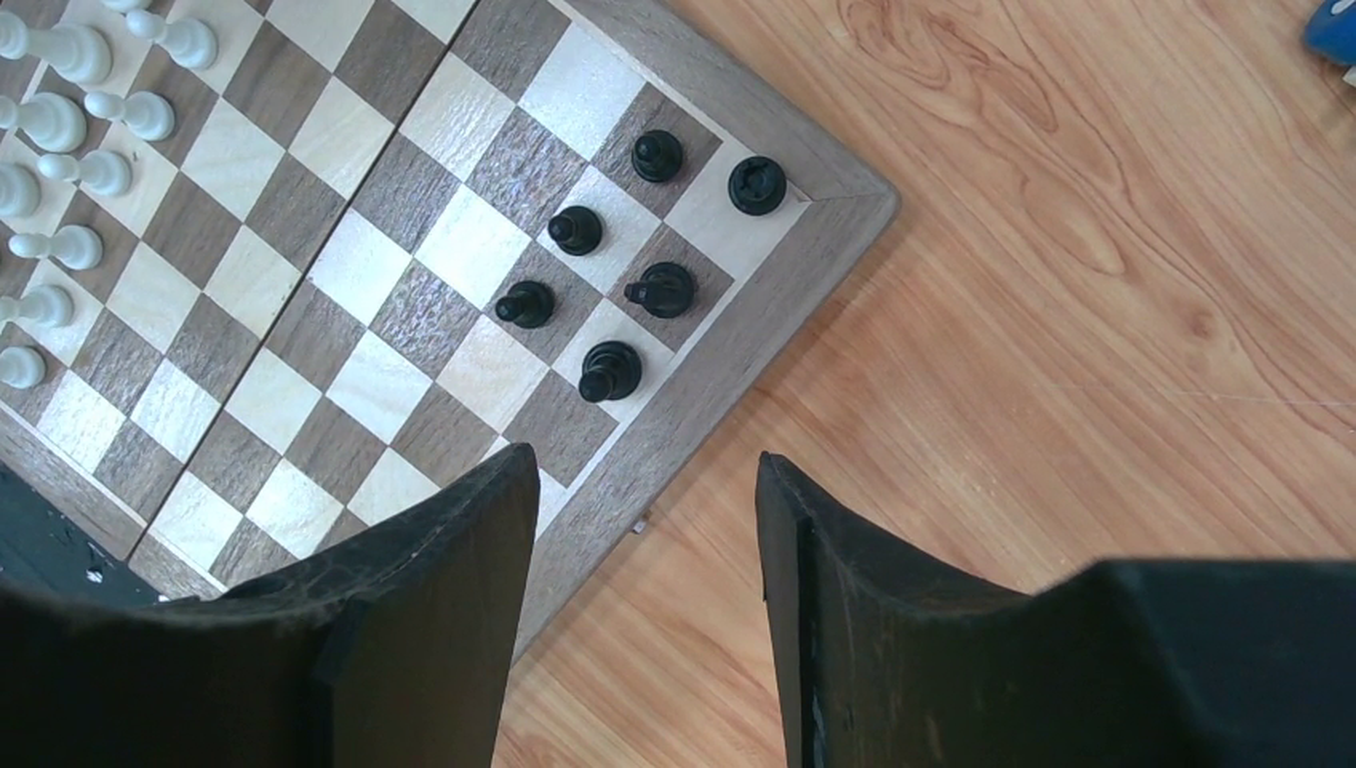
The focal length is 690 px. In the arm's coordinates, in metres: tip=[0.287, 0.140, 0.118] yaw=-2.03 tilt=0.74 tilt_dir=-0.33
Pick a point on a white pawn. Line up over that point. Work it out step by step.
White pawn: at (143, 111)
Going straight down, the gripper lands at: (682, 400)
Error right in the image ~ -0.183 m
Error up in the image ~ 0.097 m
Image right, in the arm's axes = (cos(yaw), sin(yaw)) = (cos(-2.03), sin(-2.03)) = (-0.443, -0.896)
Image up, in the arm's axes = (-sin(yaw), cos(yaw)) = (0.896, -0.443)
Move = error right * image right + error up * image up = -0.183 * (-0.443, -0.896) + 0.097 * (0.896, -0.443) = (0.168, 0.121) m
New position = tip + move = (0.287, 0.140) + (0.168, 0.121) = (0.455, 0.261) m
Length of the move = sqrt(0.168**2 + 0.121**2) = 0.207 m
Lined up to begin with (within 0.02 m)? 0.207 >= 0.02, so no
